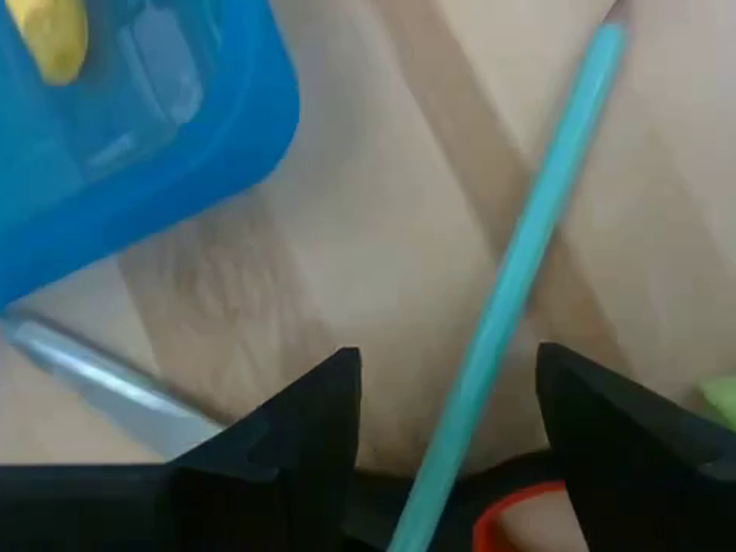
I'd like to know which is nearer the camera: point (42, 95) or the teal pencil near (535, 230).
The teal pencil near (535, 230).
Check which of point (660, 121) and point (23, 327) is farther from the camera.
Point (23, 327).
Do you think the orange-handled scissors near (522, 514) or point (66, 431) is closer to the camera?
The orange-handled scissors near (522, 514).
Find the distance between point (410, 525) and the camera. (Unit: cm) Round it.
11 cm.
What is the depth value of point (563, 529) (cm)? Round it.
11 cm.
distance from camera to point (600, 236) (cm)? Round it.
11 cm.
